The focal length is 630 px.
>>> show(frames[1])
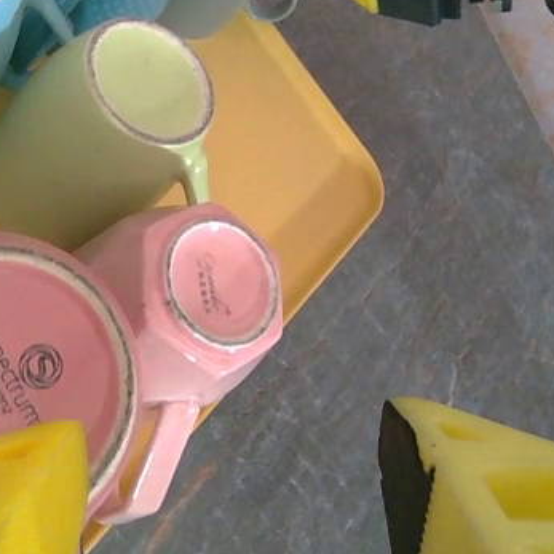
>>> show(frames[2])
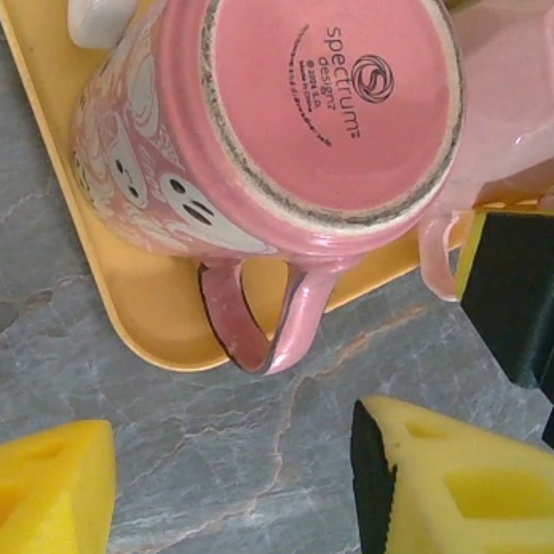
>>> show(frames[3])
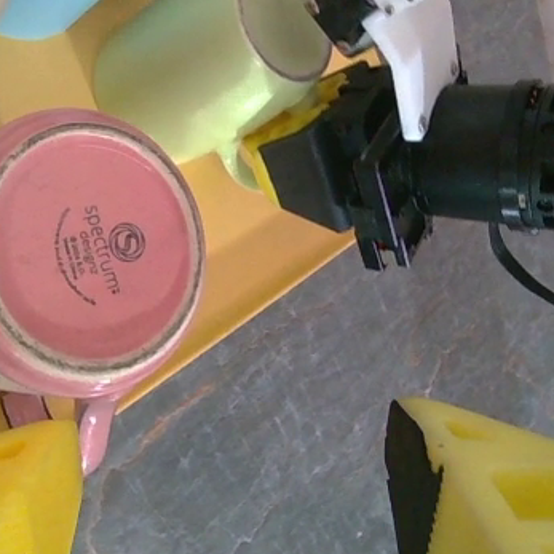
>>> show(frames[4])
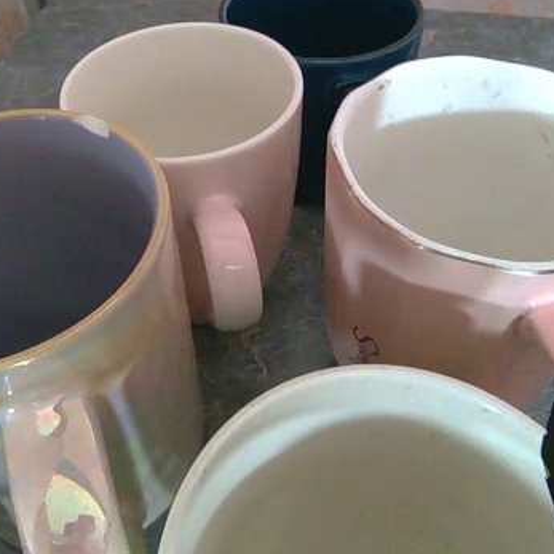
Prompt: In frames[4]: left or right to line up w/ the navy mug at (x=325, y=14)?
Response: right

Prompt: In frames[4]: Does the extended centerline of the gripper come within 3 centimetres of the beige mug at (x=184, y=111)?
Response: yes

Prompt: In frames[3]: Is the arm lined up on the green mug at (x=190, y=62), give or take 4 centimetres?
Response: yes

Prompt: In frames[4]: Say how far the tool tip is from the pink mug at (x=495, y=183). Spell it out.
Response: thirteen centimetres

